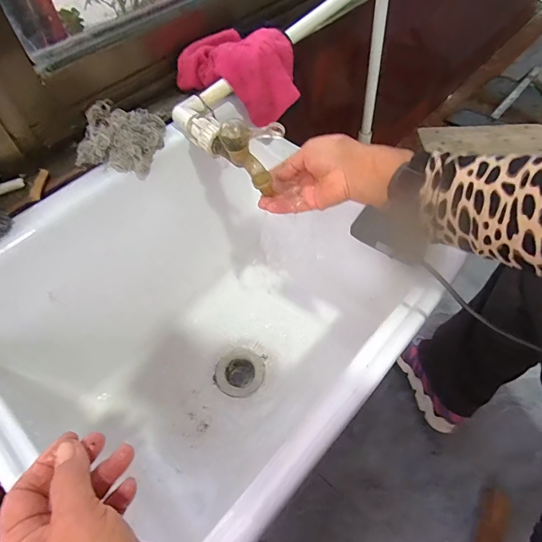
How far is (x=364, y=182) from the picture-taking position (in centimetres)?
40.5

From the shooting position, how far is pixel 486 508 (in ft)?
2.271

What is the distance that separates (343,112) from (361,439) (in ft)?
2.885

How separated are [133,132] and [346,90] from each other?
0.807 m

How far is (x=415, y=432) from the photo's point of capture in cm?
77.7

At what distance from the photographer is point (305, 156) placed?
1.434 ft

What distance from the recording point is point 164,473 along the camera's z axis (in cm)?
55.9

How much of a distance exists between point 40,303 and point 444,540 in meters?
0.759

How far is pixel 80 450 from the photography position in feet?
0.813

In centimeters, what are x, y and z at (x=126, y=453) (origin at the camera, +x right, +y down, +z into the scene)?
(-10.3, 13.1, 27.6)

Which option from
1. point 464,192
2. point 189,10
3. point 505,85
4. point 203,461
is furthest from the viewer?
point 505,85

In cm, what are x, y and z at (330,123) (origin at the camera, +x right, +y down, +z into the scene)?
(17.7, -43.9, 114.9)

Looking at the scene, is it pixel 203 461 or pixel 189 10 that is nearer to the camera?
pixel 203 461

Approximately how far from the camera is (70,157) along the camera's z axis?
0.504 m

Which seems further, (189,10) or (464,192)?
(189,10)

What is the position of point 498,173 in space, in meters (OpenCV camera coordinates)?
(0.186, -0.080, 0.315)

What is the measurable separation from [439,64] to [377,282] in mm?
1430

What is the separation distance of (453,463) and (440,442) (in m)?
0.040

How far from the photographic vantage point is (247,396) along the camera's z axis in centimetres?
63.6

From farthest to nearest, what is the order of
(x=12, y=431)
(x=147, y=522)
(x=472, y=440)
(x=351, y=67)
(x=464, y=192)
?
(x=351, y=67), (x=472, y=440), (x=147, y=522), (x=12, y=431), (x=464, y=192)

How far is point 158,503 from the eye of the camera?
527 mm

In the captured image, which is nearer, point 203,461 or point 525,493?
point 203,461

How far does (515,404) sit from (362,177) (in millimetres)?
678
